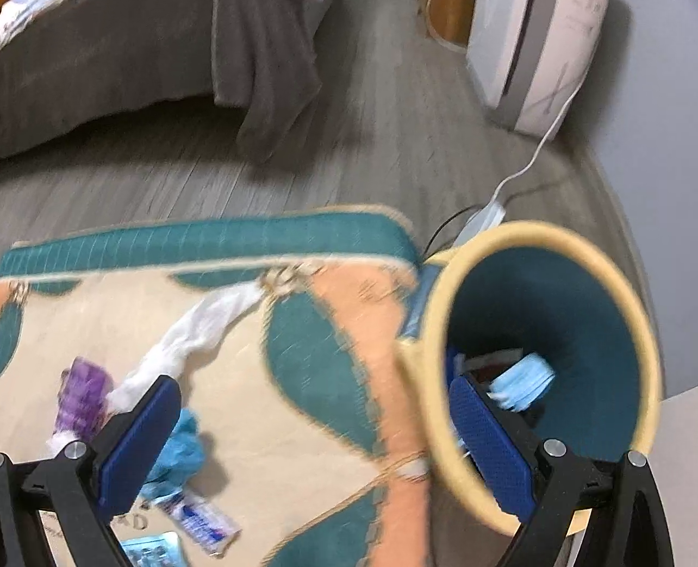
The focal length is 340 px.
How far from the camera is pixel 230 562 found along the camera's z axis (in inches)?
6.36

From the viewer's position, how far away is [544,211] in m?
0.648

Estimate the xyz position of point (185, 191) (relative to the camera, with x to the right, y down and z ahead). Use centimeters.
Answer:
(-34.2, -19.9, 63.0)

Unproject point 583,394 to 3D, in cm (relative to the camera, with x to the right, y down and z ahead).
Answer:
(27.7, 12.6, 30.2)

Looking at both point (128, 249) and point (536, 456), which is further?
point (128, 249)

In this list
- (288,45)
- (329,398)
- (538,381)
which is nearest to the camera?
(329,398)

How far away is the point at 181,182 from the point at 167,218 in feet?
0.340

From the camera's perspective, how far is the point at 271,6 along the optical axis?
1.488 feet

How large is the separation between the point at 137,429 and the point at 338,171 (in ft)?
2.140

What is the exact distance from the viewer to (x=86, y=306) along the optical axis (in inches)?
9.81

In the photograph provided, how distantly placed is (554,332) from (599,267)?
0.110m

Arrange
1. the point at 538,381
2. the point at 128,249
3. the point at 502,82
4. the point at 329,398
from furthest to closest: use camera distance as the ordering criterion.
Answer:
the point at 502,82 → the point at 538,381 → the point at 128,249 → the point at 329,398

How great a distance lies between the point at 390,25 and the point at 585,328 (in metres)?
1.495

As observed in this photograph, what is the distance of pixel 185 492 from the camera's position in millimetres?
181

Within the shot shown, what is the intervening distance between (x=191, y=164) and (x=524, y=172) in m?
0.787

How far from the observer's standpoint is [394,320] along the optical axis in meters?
0.251

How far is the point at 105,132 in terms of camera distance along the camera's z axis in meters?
0.747

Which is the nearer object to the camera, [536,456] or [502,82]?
[536,456]

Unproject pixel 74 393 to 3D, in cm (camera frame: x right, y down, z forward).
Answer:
(-21.5, 8.8, 18.8)

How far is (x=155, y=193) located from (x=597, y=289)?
0.788 m

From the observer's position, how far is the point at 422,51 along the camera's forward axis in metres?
1.022

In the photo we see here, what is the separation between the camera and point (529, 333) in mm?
373

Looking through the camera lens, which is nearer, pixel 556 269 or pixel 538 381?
pixel 556 269
